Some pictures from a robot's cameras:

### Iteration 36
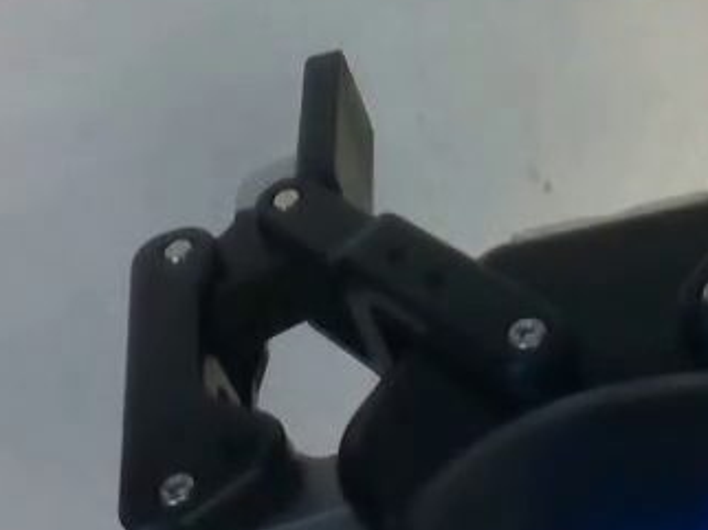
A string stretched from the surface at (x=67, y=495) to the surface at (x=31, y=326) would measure 8cm.

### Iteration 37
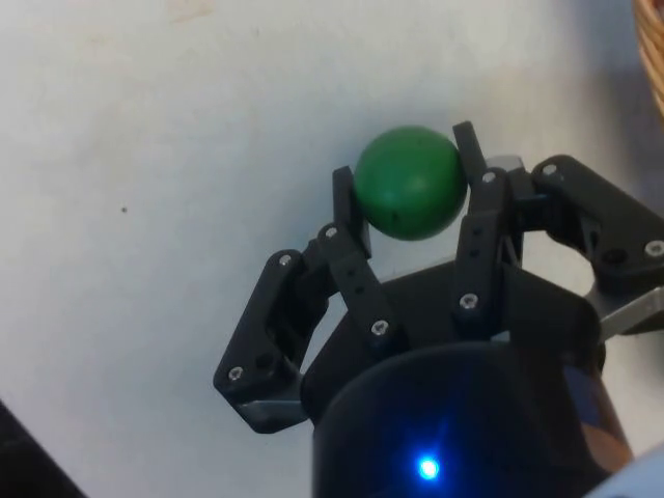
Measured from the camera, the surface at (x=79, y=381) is 43cm away.
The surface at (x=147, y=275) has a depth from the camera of 37cm.
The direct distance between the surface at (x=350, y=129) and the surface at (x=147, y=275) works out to 15cm.
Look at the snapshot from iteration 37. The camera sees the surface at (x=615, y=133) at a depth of 29cm.

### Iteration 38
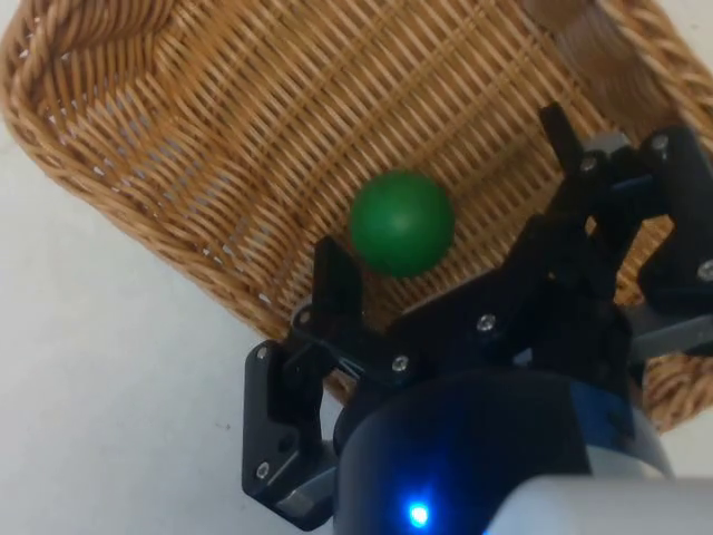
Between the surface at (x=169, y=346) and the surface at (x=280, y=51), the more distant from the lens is the surface at (x=169, y=346).
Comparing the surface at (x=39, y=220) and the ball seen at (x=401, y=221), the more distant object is the surface at (x=39, y=220).
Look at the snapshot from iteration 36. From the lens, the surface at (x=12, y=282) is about 42cm away.
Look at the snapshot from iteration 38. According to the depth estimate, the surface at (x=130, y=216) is 26cm from the camera.
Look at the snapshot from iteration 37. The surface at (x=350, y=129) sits 30cm from the camera.
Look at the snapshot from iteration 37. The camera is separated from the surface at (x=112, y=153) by 32cm.
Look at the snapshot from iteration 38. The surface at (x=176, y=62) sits 28cm from the camera.
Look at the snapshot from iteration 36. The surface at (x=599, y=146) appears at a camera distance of 38cm.
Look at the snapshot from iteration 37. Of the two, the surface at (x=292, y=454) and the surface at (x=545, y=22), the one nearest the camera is the surface at (x=545, y=22).
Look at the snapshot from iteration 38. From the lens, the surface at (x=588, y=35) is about 24cm away.
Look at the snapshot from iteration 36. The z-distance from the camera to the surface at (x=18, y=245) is 41cm.
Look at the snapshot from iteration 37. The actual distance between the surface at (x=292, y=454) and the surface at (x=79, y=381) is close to 15cm.
